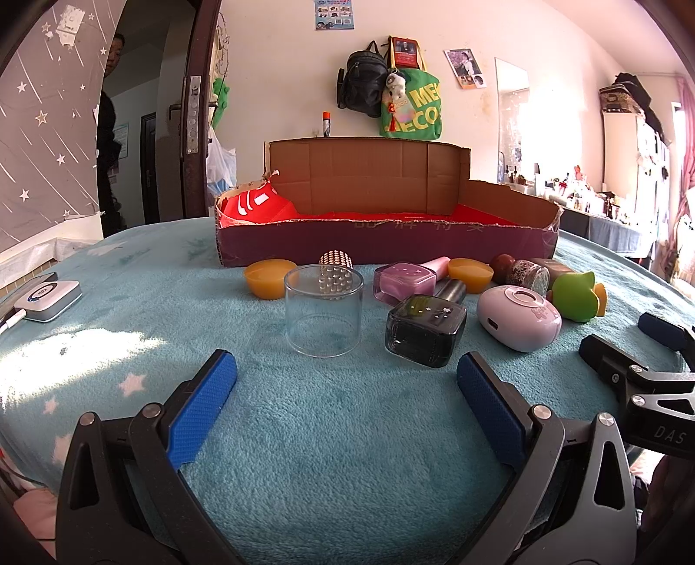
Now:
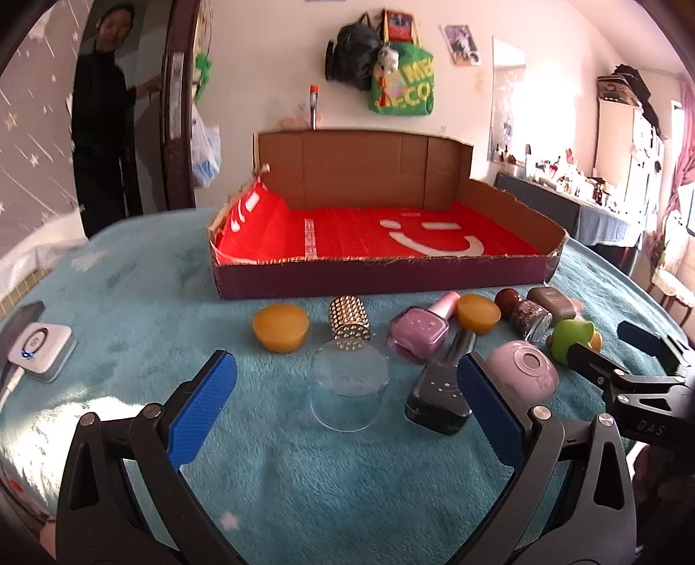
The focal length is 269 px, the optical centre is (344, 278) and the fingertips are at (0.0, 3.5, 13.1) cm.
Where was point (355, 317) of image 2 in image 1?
[340, 263]
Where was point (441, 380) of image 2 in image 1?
[422, 305]
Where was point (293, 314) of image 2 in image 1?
[283, 265]
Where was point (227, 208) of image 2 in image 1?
[235, 192]
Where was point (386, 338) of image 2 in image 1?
[374, 292]
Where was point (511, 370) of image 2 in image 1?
[502, 304]
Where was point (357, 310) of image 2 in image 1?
[343, 260]
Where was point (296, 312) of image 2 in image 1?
[286, 264]
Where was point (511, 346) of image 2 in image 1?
[501, 287]
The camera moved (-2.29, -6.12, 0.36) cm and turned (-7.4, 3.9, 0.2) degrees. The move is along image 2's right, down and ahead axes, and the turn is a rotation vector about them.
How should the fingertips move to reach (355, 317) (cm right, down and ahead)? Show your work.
Same point in image 1: (340, 263)
Lens distortion: small
With the camera's turn undone = (340, 263) rotated by (7.4, -3.9, -0.2) degrees = (321, 228)
Disparity in y = 228 - 317 = -89 px
Pixels from centre = 228 - 278 = -50 px
Depth = (focal length · move down - pixels from centre · move ahead) / disparity = (269 · (-6.12) - (-50) · 0.36) / (-89) = (-1646.28 - (-18)) / (-89) = -1628.28 / (-89) = 18.3 cm
Right of the camera = (x - centre x) · depth / focal length = (355 - 344) · 18.3 / 269 = 0.7 cm
Down from the camera = (y - centre y) · depth / focal length = (317 - 278) · 18.3 / 269 = 2.7 cm
From the fingertips = (right, down, depth) - fingertips = (0.7, 2.7, 18.3) - (0.0, 3.5, 13.1) = (0.7, -0.8, 5.2) cm
Between the fingers? no
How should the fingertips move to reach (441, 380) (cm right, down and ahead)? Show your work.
Same point in image 1: (422, 305)
Lens distortion: too large to triangulate
Depth by eye ≈ 13.7 cm
Right of the camera ≈ 5.4 cm
Down from the camera ≈ 5.8 cm
From the fingertips = (right, down, depth) - fingertips = (5.4, 5.8, 13.7) - (0.0, 3.5, 13.1) = (5.4, 2.3, 0.6) cm
Between the fingers? no
